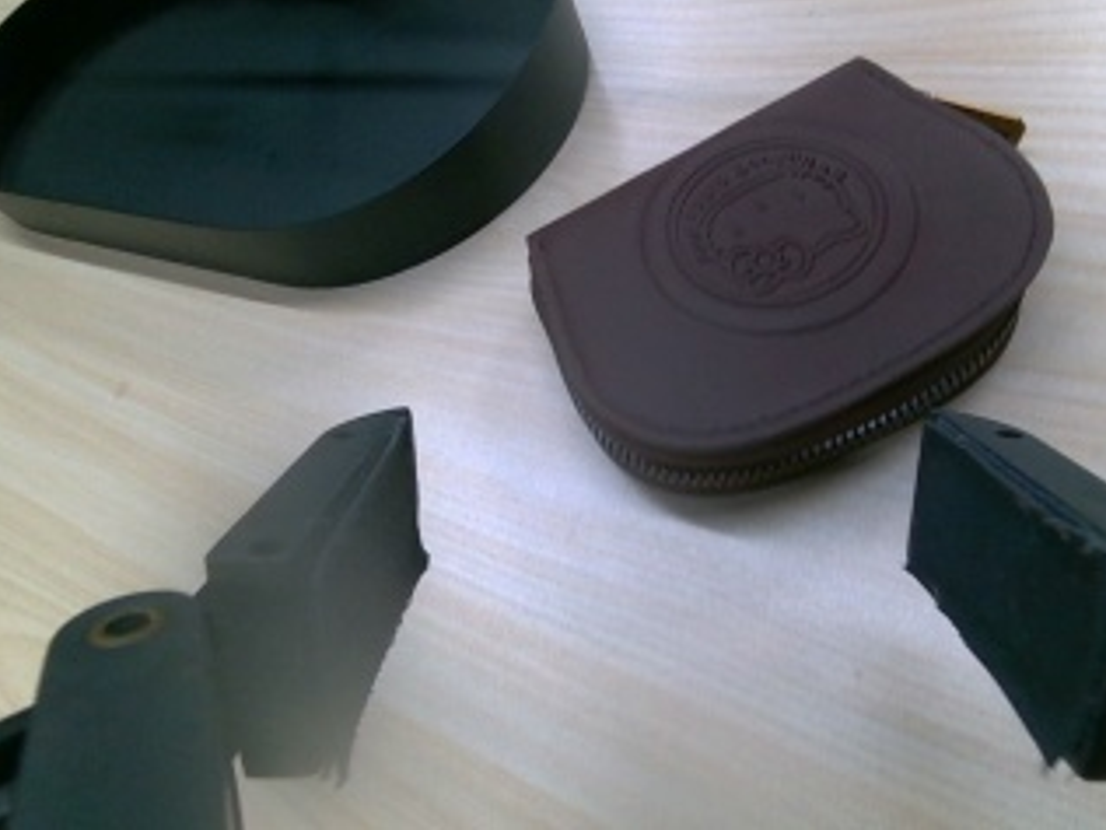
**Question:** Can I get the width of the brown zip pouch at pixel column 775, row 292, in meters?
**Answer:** 0.106 m

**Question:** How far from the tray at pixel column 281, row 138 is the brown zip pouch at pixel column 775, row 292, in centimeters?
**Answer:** 21.5 cm

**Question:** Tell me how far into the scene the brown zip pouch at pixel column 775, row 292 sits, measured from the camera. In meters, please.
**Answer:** 0.161 m

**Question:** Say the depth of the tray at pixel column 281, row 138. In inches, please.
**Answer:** 11.3 in

